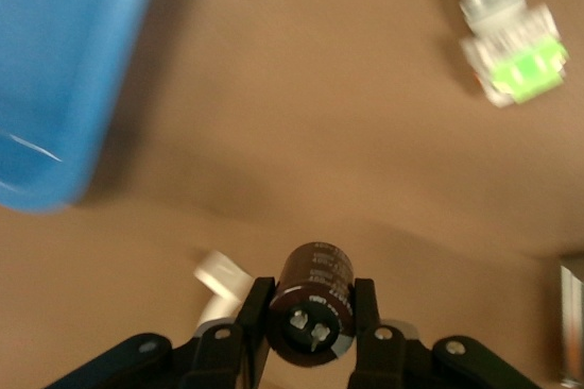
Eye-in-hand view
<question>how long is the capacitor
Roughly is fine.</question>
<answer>5 centimeters</answer>
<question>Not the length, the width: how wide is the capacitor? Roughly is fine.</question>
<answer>3 centimeters</answer>
